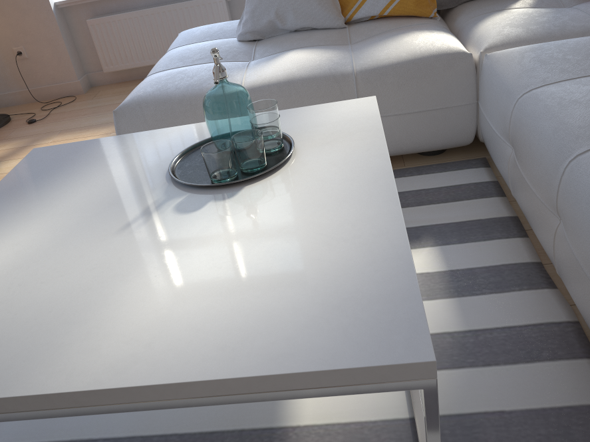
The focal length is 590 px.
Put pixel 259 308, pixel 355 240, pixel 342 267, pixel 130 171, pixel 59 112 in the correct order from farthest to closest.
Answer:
pixel 59 112, pixel 130 171, pixel 355 240, pixel 342 267, pixel 259 308

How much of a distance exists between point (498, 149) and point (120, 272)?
128 cm

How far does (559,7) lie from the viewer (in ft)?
7.75

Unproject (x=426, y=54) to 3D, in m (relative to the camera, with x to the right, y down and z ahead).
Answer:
(0.46, -0.58, 2.10)

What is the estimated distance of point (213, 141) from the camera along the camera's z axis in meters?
1.42

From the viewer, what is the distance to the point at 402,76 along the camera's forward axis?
209cm

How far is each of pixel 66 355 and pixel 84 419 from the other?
0.55 metres

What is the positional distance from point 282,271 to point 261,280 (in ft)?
0.14

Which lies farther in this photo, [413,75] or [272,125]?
[413,75]

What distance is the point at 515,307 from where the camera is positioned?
4.93ft

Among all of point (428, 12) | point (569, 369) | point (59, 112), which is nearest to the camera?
point (569, 369)

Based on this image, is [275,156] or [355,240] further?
[275,156]

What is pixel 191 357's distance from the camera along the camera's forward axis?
0.89m

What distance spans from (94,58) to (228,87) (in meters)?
3.00

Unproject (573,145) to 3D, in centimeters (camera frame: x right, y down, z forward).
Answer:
(63, -17, 136)

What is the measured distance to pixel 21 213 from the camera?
4.78 feet

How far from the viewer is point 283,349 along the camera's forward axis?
0.88 metres

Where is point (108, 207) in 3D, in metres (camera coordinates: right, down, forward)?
(-0.45, -0.03, 1.40)

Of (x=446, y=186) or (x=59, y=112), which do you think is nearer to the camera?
(x=446, y=186)

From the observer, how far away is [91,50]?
4082 mm

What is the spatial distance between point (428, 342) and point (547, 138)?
0.84 m

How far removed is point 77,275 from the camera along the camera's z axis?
1.15 metres

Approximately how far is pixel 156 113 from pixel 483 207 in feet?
3.98
